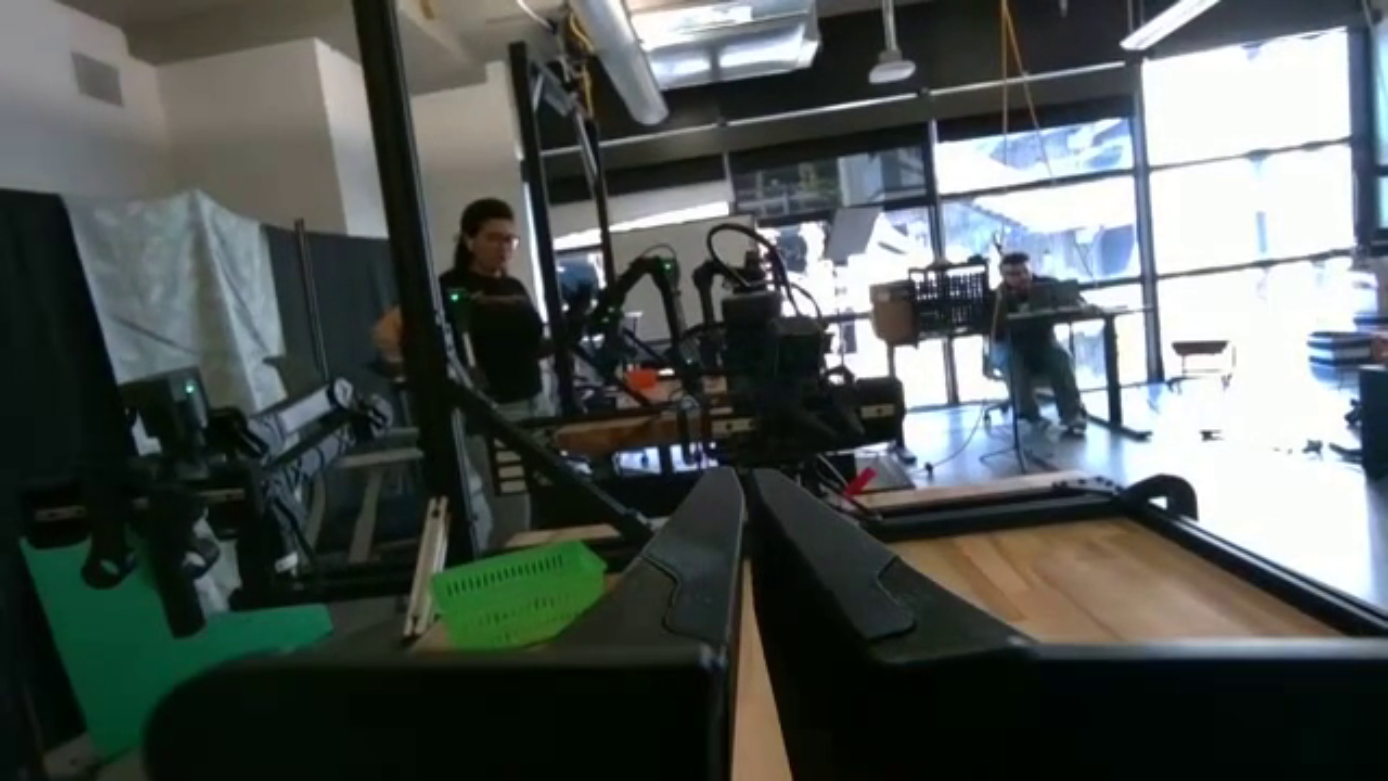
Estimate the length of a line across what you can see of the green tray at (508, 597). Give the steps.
Real size ≈ 15.6 cm
Opposite edges: (440, 616), (601, 580)
Size in pixels = √((601 - 440)² + (616 - 580)²) = 165 px
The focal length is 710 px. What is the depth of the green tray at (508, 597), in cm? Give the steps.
Depth = focal length × real size / size in pixels = 710 × 15.6 / 165 = 67.1 cm
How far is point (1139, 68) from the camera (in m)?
4.179
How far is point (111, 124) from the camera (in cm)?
335.6
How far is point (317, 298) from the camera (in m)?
3.605
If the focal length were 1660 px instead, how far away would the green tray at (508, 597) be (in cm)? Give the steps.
Depth = focal length × real size / size in pixels = 1660 × 15.6 / 165 = 156.9 cm
